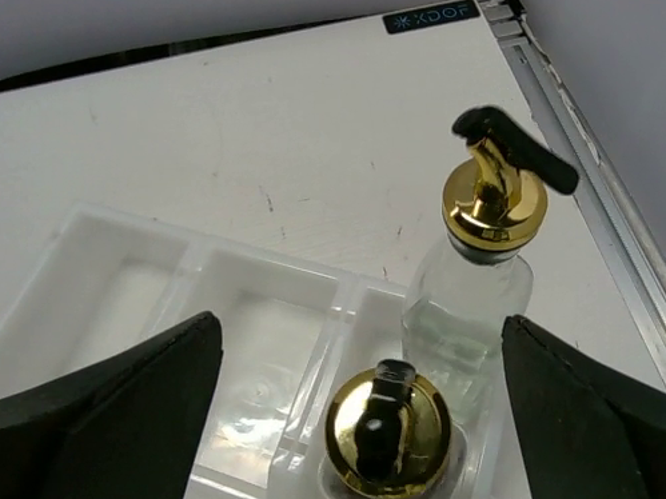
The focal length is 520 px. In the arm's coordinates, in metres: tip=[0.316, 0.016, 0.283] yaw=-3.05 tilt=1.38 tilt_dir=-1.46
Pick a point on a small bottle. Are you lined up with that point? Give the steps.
Small bottle: at (473, 280)
Spot straight below the gripper: (400, 462)
Error right in the picture ≈ 0.037 m
Error up in the picture ≈ 0.035 m
Picture right, in the arm's axes = (cos(yaw), sin(yaw)) = (cos(-3.05), sin(-3.05)) = (-0.996, -0.091)
Picture up, in the arm's axes = (-sin(yaw), cos(yaw)) = (0.091, -0.996)
Move = error right * picture right + error up * picture up = 0.037 * (-0.996, -0.091) + 0.035 * (0.091, -0.996) = (-0.034, -0.038) m
Target = tip + move = (0.316, 0.016) + (-0.034, -0.038) = (0.282, -0.022) m
Distance to move = sqrt((-0.034)^2 + (-0.038)^2) = 0.051 m
Lined up (within 0.02 m)? 0.051 >= 0.02, so no
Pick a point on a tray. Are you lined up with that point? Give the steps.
Tray: at (118, 276)
Spot straight below the gripper: (400, 462)
Error right in the picture ≈ -0.255 m
Error up in the picture ≈ 0.156 m
Picture right, in the arm's axes = (cos(yaw), sin(yaw)) = (cos(-3.05), sin(-3.05)) = (-0.996, -0.091)
Picture up, in the arm's axes = (-sin(yaw), cos(yaw)) = (0.091, -0.996)
Move = error right * picture right + error up * picture up = -0.255 * (-0.996, -0.091) + 0.156 * (0.091, -0.996) = (0.268, -0.132) m
Target = tip + move = (0.316, 0.016) + (0.268, -0.132) = (0.584, -0.116) m
Distance to move = sqrt(0.268^2 + (-0.132)^2) = 0.299 m
Lined up (within 0.02 m)? 0.299 >= 0.02, so no
